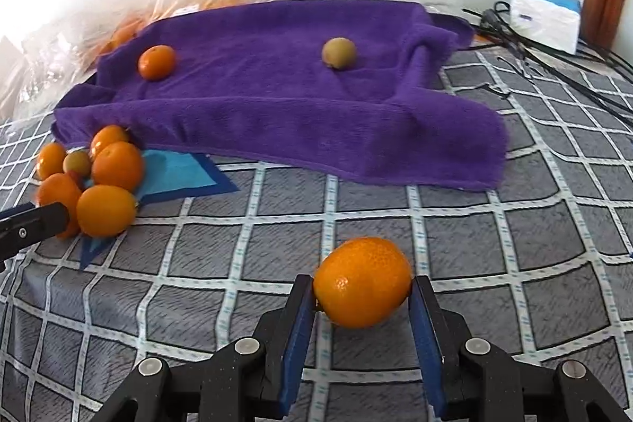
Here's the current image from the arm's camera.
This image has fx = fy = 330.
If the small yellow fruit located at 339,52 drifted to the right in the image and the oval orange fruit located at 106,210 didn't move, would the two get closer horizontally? no
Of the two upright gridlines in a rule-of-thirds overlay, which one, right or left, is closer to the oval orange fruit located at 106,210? left
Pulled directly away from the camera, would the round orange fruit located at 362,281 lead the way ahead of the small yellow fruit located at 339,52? no
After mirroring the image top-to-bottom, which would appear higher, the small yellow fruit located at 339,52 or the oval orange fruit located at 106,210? the oval orange fruit
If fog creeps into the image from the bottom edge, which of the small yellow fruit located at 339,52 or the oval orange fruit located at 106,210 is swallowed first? the oval orange fruit
